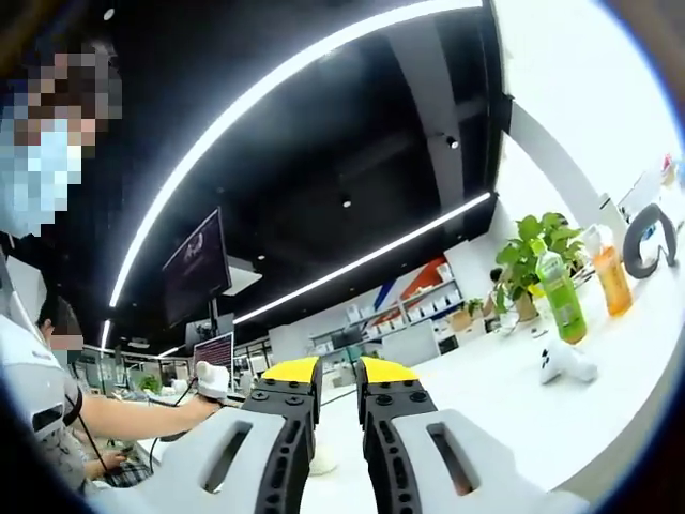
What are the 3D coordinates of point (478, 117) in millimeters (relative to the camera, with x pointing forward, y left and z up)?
(2189, -1872, 1871)

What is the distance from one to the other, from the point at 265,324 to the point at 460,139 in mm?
5769

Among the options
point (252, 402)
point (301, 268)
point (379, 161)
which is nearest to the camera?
point (252, 402)

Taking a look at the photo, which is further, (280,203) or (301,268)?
(301,268)

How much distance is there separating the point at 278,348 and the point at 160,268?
12.023 feet

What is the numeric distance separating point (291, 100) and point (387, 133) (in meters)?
1.15

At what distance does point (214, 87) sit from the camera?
1.26m

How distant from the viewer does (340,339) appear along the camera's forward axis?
407.0 centimetres

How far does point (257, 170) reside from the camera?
88.69 inches

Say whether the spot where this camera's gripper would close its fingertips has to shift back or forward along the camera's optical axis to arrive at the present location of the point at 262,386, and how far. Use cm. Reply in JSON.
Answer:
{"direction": "back", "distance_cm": 5.5}

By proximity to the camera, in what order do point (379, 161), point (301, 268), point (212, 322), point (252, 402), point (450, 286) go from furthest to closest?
point (450, 286), point (301, 268), point (379, 161), point (212, 322), point (252, 402)

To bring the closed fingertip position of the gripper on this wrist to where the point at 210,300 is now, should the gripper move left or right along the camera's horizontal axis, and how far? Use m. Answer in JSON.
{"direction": "left", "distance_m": 0.526}

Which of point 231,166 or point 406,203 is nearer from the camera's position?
point 231,166

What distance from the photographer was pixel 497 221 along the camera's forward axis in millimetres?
4085

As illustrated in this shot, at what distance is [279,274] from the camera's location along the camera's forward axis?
13.861 feet

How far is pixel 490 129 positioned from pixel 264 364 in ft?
21.89

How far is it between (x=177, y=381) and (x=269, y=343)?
3.89 metres

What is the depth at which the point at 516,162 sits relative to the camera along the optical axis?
2350 mm

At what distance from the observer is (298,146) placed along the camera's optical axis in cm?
213.8

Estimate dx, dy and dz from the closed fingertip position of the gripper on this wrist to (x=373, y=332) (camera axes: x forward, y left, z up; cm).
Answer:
(511.6, -78.4, -181.7)

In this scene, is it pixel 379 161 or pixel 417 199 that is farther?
pixel 417 199

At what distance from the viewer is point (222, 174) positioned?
210.6 centimetres

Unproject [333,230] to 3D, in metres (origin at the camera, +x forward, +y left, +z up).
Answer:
(3.555, 0.110, 0.395)

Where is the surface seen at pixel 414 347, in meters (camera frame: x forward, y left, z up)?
(1.494, -0.545, -0.673)

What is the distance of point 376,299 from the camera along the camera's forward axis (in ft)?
18.38

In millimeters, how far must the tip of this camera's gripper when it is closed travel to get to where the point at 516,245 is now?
815

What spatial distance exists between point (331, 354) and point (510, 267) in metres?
5.06
